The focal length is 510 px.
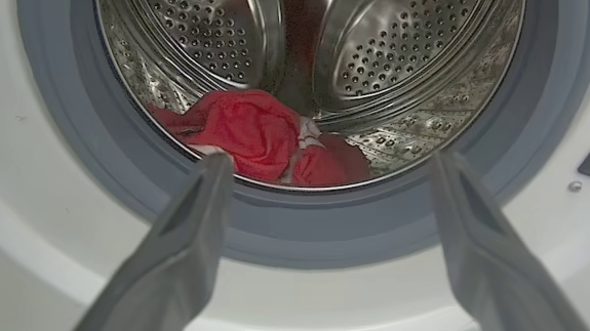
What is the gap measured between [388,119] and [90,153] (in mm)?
469

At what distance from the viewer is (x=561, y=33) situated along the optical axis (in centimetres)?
27.9

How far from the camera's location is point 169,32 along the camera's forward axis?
2.305ft

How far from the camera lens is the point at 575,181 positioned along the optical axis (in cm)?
34.0

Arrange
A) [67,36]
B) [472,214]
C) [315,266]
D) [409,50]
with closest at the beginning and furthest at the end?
[472,214]
[67,36]
[315,266]
[409,50]

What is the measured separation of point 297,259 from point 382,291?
0.077 m

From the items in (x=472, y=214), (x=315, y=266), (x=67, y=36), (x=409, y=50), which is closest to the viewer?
(x=472, y=214)

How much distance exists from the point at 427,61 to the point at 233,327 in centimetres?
46.5

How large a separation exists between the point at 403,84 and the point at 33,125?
0.515 meters

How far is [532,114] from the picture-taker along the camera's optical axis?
0.315 metres

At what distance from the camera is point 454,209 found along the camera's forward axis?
8.8cm

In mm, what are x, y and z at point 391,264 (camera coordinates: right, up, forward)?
(75, -78, 393)

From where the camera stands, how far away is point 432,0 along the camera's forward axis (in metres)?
0.661

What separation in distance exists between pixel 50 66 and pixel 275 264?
0.205 m

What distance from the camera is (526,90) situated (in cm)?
32.5

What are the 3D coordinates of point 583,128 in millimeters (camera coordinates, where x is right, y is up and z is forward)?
(190, 24, 317)

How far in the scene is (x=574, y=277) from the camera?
0.363 meters

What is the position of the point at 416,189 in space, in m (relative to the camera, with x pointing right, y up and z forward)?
(0.098, -0.020, 0.404)

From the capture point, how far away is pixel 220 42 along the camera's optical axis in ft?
2.327

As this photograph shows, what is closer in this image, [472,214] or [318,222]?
[472,214]

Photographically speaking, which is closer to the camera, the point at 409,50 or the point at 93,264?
the point at 93,264

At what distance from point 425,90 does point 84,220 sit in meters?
0.492
